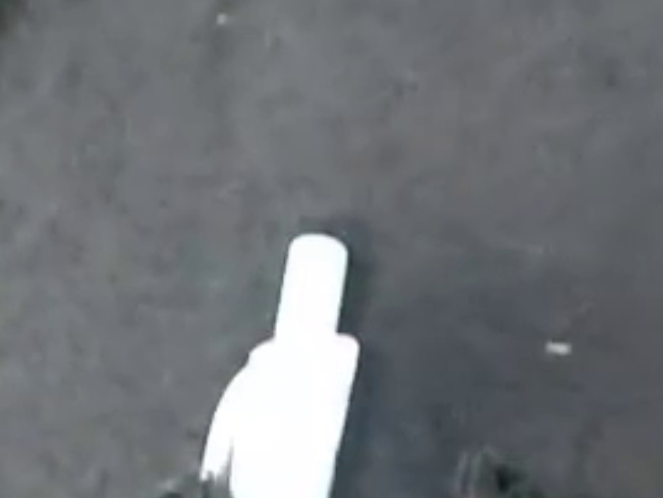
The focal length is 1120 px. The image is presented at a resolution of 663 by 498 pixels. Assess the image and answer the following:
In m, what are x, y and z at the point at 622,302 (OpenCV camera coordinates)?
(0.031, 0.006, 0.118)

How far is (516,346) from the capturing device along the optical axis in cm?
12.0

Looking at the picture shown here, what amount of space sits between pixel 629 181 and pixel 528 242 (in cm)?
1.2

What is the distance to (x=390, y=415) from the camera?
0.123 m

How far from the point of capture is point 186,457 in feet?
0.410

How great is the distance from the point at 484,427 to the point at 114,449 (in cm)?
4.2

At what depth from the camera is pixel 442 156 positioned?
0.113 m

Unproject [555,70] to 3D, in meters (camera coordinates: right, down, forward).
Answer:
(0.021, -0.017, 0.110)

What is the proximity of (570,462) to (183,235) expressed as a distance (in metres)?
0.050

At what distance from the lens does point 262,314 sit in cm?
11.9

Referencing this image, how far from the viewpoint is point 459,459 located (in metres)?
0.125

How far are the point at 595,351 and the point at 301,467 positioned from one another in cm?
3.4

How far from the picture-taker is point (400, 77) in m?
0.110

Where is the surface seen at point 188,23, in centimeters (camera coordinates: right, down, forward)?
(-1.4, -2.1, 10.8)

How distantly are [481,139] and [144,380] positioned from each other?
0.146ft

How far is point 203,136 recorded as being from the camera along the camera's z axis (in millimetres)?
112

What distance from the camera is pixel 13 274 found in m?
0.117

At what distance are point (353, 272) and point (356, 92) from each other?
0.019m
